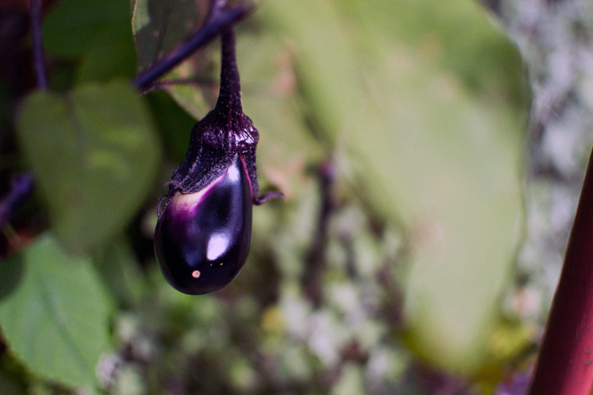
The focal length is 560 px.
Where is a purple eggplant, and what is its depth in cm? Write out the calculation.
Location: (211, 195)
Opposite edges: (192, 293), (231, 29)
Size in pixels = sqrt((231 - 192)**2 + (293 - 29)**2) = 267 px
Actual size ~ 11.0 cm
Distance from the camera = focal length * actual size / size in pixels = 560 * 11.0 / 267 = 23.1 cm
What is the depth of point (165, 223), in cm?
22.6
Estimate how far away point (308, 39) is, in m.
0.230
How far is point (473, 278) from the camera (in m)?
0.209
